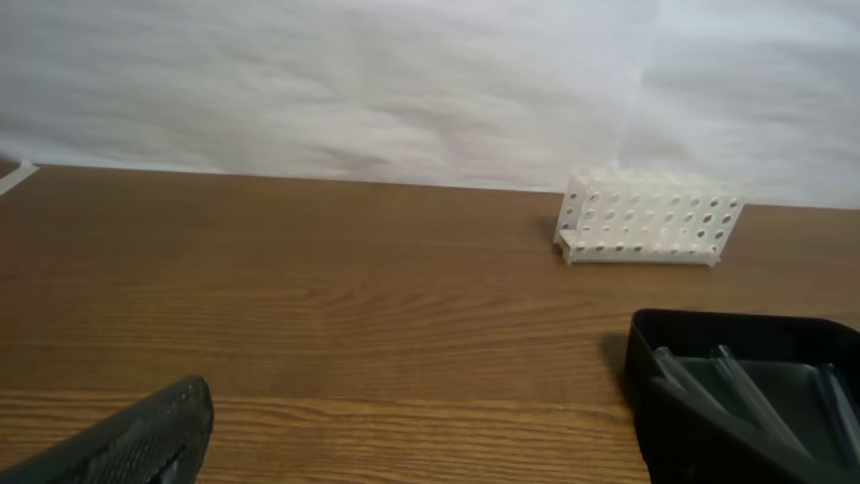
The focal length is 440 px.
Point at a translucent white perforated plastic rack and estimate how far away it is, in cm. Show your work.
Pixel: (640, 217)
Edge pixels: (560, 216), (737, 219)
Size in the image = sqrt((737 - 560)^2 + (219 - 216)^2) = 177 px
Real size: about 18.5 cm
Depth = focal length * real size / size in the image = 440 * 18.5 / 177 = 46.0 cm
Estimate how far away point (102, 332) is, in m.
0.34
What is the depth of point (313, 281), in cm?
41.7
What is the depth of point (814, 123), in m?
0.59
